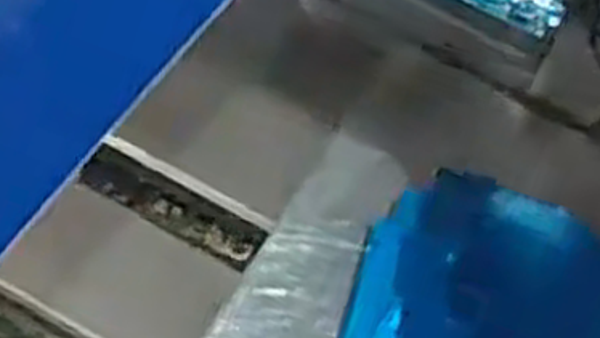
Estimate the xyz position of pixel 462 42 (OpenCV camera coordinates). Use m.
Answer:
(0.080, -0.063, 0.629)

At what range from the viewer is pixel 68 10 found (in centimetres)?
41.7

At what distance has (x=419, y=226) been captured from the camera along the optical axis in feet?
1.916

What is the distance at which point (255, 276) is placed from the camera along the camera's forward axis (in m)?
0.578

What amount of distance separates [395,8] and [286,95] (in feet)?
0.234

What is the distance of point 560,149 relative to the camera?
63.1cm

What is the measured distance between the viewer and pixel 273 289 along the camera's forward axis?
577 mm

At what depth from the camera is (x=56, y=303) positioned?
55.4 cm

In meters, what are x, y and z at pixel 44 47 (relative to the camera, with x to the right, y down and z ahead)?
(-0.087, -0.042, 0.413)

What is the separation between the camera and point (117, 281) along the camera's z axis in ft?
1.841

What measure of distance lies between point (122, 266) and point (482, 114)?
0.654ft

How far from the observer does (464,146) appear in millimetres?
627

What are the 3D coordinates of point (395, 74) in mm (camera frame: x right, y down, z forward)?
(47, -47, 625)

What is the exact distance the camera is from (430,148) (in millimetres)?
623
